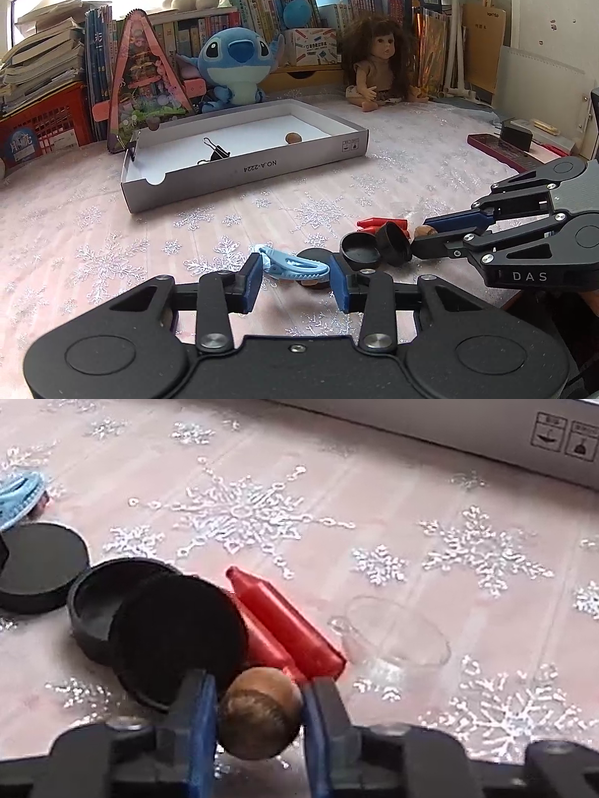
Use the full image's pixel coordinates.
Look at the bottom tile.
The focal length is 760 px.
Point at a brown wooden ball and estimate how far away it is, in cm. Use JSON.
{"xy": [259, 711], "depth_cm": 13.8}
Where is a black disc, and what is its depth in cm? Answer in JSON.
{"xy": [39, 564], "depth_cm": 21.2}
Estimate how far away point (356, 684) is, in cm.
19.3
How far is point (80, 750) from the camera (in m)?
0.09
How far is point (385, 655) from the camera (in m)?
0.20
